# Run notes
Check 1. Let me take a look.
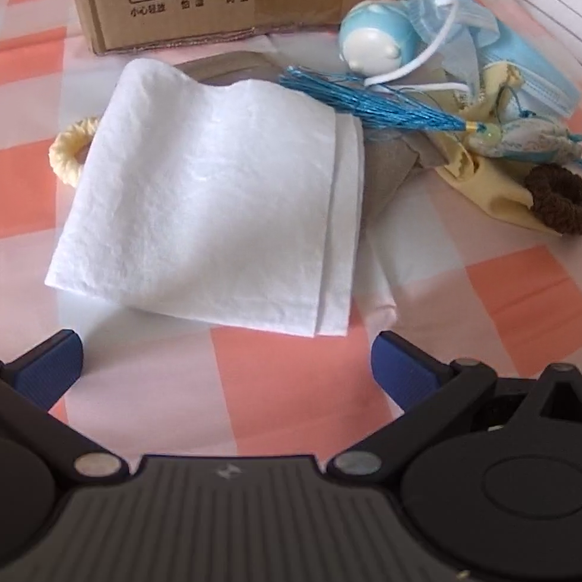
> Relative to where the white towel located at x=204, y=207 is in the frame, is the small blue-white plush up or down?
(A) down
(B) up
(B)
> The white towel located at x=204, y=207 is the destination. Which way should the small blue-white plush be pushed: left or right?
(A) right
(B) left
(B)
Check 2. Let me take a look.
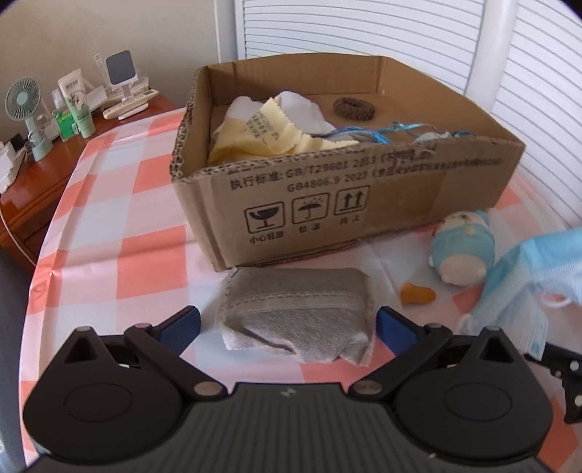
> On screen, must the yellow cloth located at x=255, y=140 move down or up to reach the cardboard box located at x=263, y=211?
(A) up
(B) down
(B)
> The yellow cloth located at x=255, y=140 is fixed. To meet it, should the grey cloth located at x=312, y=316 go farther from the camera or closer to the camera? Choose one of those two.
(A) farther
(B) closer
(A)
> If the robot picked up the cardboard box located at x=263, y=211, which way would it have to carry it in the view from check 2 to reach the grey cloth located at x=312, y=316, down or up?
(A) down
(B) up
(A)
